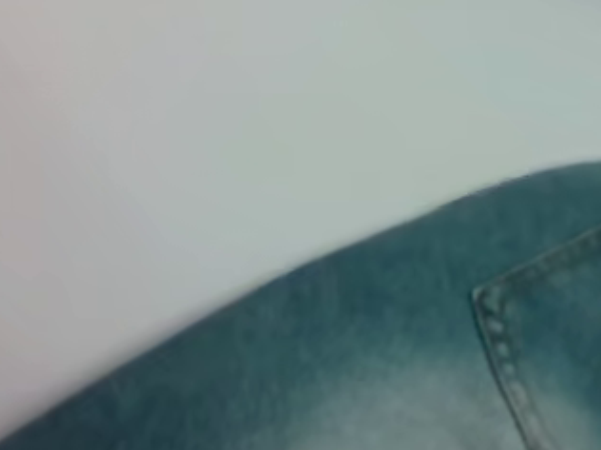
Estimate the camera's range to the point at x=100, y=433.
That's 26.9 centimetres.

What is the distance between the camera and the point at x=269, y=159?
I'd say 37.9 centimetres.

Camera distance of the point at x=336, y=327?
It's about 32.9 centimetres away.

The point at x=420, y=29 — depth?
49.2 centimetres, roughly.

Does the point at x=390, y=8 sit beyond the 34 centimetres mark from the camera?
yes

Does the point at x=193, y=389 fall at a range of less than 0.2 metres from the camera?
no

